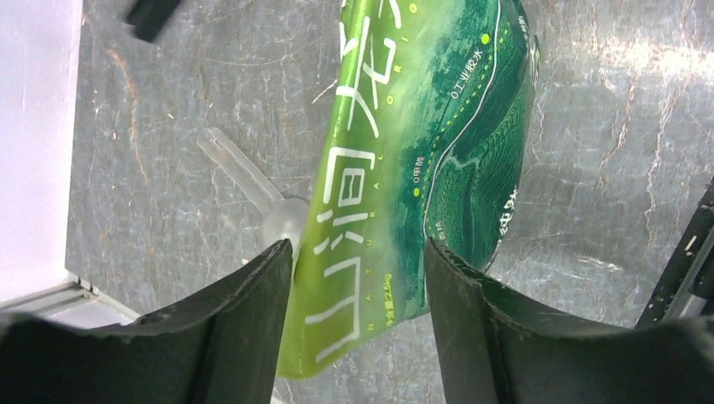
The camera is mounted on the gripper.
Which way is the translucent scoop at pixel x=284, y=212 from the fingertips, left or right, and how far?
8.3 cm left.
What's the z-distance of the translucent scoop at pixel x=284, y=212 from the camera?
39.6 cm.
From the fingertips, how far forward (along the gripper axis) is the green pouch at pixel x=420, y=172?
5.7 cm.
How far is the green pouch at pixel x=420, y=172 laterally from where the fingertips are?
3.3 cm right.
